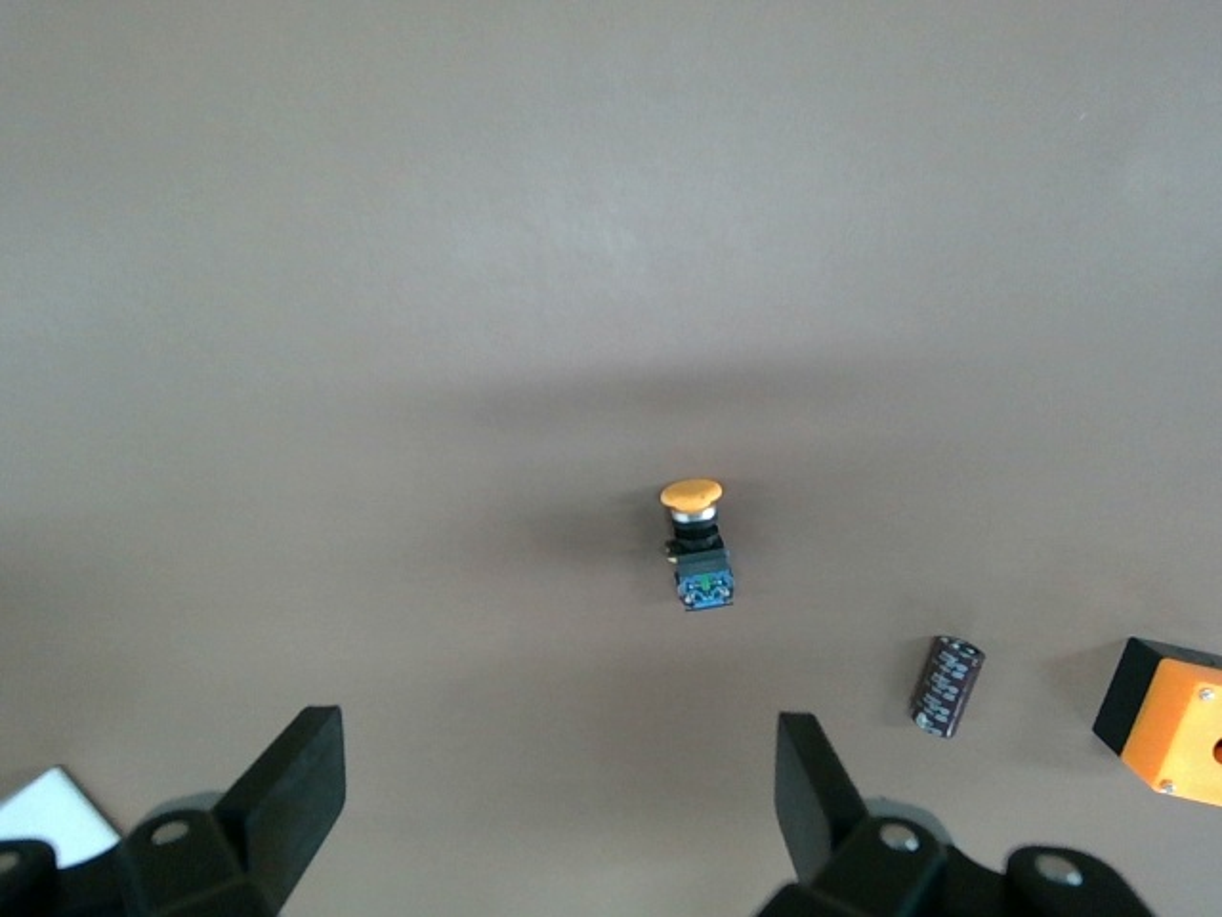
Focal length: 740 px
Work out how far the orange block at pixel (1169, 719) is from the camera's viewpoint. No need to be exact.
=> 46 centimeters.
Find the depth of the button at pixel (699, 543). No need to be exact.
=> 47 centimeters.
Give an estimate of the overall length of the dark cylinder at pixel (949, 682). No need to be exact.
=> 7 centimeters.
